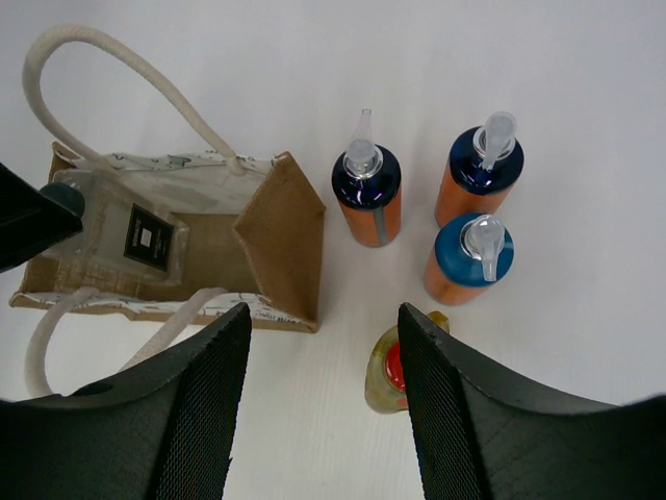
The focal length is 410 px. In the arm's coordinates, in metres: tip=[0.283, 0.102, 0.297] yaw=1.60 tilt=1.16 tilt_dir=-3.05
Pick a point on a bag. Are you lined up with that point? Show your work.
Bag: pixel (253, 213)
Going straight down, the gripper lands at: (367, 349)
Error right in the picture: about -0.076 m
Error up in the picture: about 0.095 m
Picture right, in the arm's axes = (cos(yaw), sin(yaw)) = (cos(1.60), sin(1.60)) = (-0.029, 1.000)
Picture up, in the arm's axes = (-sin(yaw), cos(yaw)) = (-1.000, -0.029)
Move = error right * picture right + error up * picture up = -0.076 * (-0.029, 1.000) + 0.095 * (-1.000, -0.029) = (-0.093, -0.079) m
Target = tip + move = (0.283, 0.102) + (-0.093, -0.079) = (0.190, 0.023) m
Length of the move = sqrt((-0.093)^2 + (-0.079)^2) = 0.122 m
Lined up (within 0.02 m)? 0.122 >= 0.02, so no
